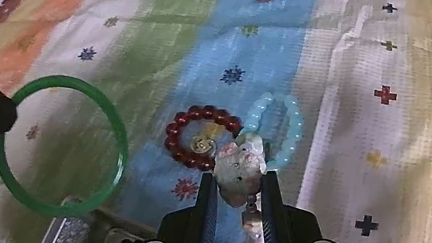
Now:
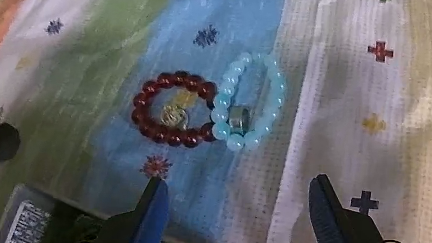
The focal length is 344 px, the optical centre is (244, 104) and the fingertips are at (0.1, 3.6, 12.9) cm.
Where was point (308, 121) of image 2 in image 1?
[320, 155]
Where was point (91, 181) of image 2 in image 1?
[125, 200]
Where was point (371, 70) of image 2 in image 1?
[376, 111]
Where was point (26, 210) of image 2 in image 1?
[68, 221]
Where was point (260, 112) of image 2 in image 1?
[280, 146]
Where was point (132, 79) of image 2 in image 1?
[164, 110]
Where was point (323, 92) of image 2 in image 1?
[334, 130]
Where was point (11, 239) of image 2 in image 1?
out of view
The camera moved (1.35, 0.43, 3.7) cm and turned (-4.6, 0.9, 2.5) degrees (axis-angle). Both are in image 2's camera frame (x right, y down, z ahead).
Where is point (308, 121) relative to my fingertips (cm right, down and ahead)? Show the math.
In image 1: (320, 155)
Lens distortion: small
Corrected for the turn = (320, 155) rotated by (4.6, -0.9, -2.5) degrees = (315, 124)
Shift in x = 315 - 308 = 7 px, too small to triangulate
Depth by eye ≈ 22.6 cm
Right of the camera = (x - centre x) * depth / focal length = (308 - 244) * 22.6 / 344 = 4.2 cm
Down from the camera = (y - centre y) * depth / focal length = (121 - 104) * 22.6 / 344 = 1.1 cm
Offset = (right, down, depth) - fingertips = (4.2, 1.1, 22.6) - (0.1, 3.6, 12.9) = (4.1, -2.5, 9.7) cm
If I closed now, would that point be between the fingertips? no
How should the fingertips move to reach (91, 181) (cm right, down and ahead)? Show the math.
In image 1: (125, 200)
Lens distortion: too large to triangulate
Depth by eye ≈ 23.4 cm
Right of the camera ≈ -11.4 cm
Down from the camera ≈ 5.8 cm
Offset = (right, down, depth) - fingertips = (-11.4, 5.8, 23.4) - (0.1, 3.6, 12.9) = (-11.5, 2.2, 10.5) cm
If I closed now, would that point be between the fingertips? no
